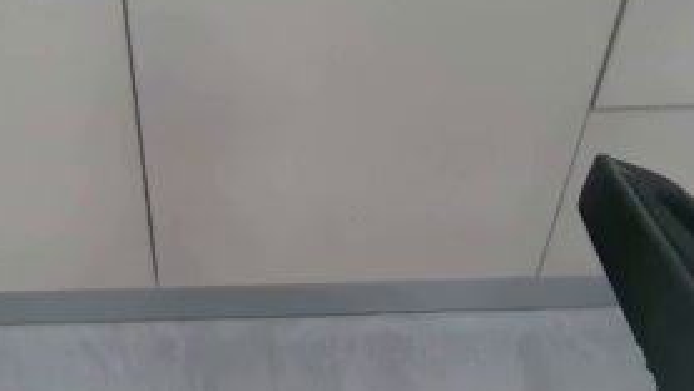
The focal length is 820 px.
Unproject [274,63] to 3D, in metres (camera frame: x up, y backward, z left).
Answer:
(0.114, -0.703, 0.065)

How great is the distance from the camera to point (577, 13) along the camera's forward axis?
72.0 centimetres

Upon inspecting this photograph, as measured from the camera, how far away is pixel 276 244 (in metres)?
0.848

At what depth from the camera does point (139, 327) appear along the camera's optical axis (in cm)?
95.2

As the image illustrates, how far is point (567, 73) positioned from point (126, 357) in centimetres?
56.4

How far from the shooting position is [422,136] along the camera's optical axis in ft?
2.567

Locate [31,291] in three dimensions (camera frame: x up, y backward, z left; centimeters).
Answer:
(-11.3, -90.2, 37.0)

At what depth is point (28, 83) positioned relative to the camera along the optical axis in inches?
26.57

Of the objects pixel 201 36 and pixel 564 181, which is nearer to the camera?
pixel 201 36

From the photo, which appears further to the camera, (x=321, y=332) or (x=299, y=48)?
(x=321, y=332)

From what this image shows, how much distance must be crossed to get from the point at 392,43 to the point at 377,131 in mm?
93

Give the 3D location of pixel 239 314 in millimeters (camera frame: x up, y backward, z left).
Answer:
(-145, -977, 133)

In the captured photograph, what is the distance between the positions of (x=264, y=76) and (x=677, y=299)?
0.626m

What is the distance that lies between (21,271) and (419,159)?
43.0cm

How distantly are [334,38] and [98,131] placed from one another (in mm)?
228

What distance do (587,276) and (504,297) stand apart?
0.097m

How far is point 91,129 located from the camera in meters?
0.717

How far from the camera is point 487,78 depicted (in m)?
0.749

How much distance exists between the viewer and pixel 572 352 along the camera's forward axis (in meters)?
0.993

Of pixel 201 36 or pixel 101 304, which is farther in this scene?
pixel 101 304

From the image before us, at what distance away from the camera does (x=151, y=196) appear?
2.566 feet
